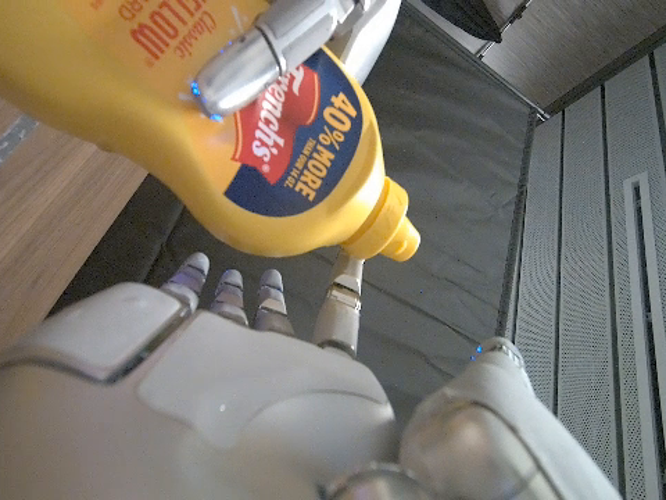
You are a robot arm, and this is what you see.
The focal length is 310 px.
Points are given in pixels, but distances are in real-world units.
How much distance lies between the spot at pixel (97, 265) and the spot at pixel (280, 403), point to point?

Close to 51.9 centimeters.

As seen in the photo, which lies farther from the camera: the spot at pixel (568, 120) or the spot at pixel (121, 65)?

Probably the spot at pixel (568, 120).

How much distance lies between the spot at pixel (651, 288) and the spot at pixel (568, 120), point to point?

roughly 93.3 centimeters

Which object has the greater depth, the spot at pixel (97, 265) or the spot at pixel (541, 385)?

I think the spot at pixel (541, 385).

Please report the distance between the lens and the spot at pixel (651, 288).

The camera is 113.4 centimeters from the spot at pixel (651, 288).

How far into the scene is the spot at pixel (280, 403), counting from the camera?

I'd say 6.1 centimeters.

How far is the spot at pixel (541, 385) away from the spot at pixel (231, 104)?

I'd say 153.9 centimeters.

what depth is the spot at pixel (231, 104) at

Close to 10.4 centimeters.

